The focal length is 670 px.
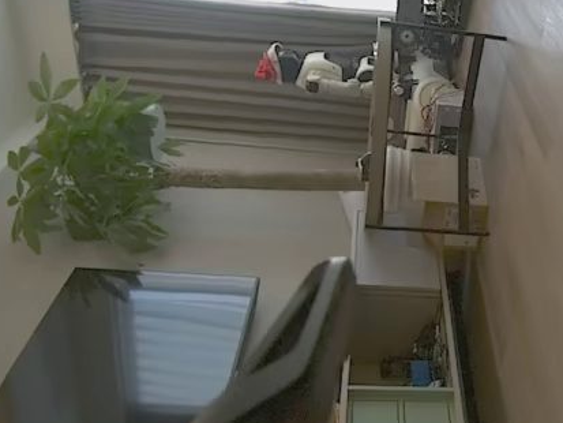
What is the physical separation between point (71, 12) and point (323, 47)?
57.59 inches

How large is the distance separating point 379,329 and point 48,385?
1240 mm

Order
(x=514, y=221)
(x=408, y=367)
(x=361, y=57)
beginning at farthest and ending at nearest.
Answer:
1. (x=361, y=57)
2. (x=408, y=367)
3. (x=514, y=221)

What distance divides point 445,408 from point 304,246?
1.535 metres

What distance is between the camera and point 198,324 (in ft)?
9.860

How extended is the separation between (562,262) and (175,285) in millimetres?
2004

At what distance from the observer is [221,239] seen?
357.7 cm

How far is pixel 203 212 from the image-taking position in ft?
12.393

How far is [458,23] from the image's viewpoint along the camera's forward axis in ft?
11.084

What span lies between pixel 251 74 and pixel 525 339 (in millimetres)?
2711

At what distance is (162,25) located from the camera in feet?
13.795

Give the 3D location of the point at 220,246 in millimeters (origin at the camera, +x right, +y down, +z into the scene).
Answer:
(-275, 168, 3542)

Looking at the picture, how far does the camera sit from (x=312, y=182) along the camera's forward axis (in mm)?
3418

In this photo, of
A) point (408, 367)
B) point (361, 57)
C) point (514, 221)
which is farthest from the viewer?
point (361, 57)

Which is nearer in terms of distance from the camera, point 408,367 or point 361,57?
point 408,367

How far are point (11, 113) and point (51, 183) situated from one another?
2.526 ft

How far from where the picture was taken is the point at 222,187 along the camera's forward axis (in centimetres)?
369.6

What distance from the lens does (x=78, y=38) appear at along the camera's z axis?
175.13 inches

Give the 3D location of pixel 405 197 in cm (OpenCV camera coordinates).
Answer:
(47.6, -5.0, 265.3)

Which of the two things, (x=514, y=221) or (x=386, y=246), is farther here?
(x=386, y=246)

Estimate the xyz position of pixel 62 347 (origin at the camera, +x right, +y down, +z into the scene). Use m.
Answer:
(-0.813, 0.522, 3.023)

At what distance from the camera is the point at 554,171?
65.06 inches
